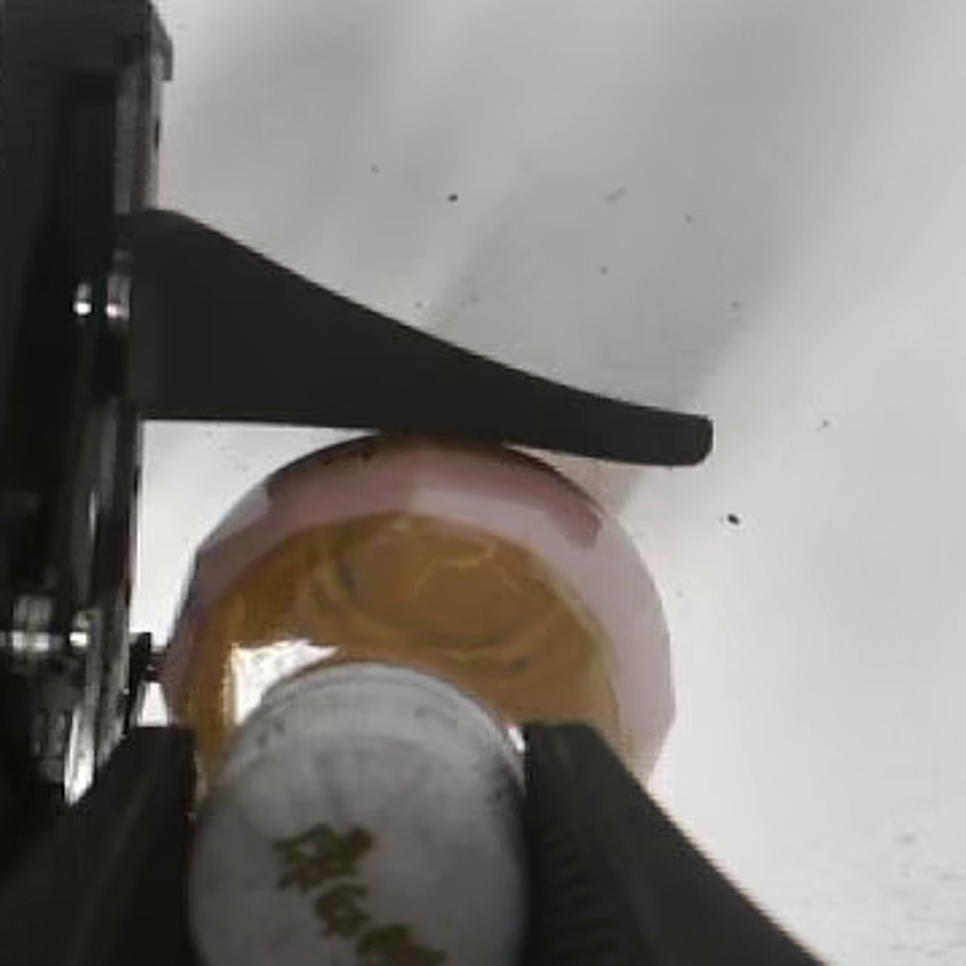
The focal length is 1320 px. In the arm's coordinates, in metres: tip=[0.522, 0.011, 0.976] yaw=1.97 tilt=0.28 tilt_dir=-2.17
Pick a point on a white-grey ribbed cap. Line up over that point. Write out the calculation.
White-grey ribbed cap: at (359, 883)
Spot straight below the gripper: (365, 827)
Offset right in the image ≈ 0.002 m
Offset up in the image ≈ 0.002 m
Image right, in the arm's axes = (cos(yaw), sin(yaw)) = (cos(1.97), sin(1.97)) = (-0.389, 0.921)
Image up, in the arm's axes = (-sin(yaw), cos(yaw)) = (-0.921, -0.389)
Move = offset right × image right + offset up × image up = 0.002 × (-0.389, 0.921) + 0.002 × (-0.921, -0.389) = (-0.003, 0.001) m
New position = tip + move = (0.522, 0.011) + (-0.003, 0.001) = (0.519, 0.012) m
Length of the move = √((-0.003)² + 0.001²) = 0.003 m
Lined up before the move (within 0.02 m)? 0.003 < 0.02, so yes
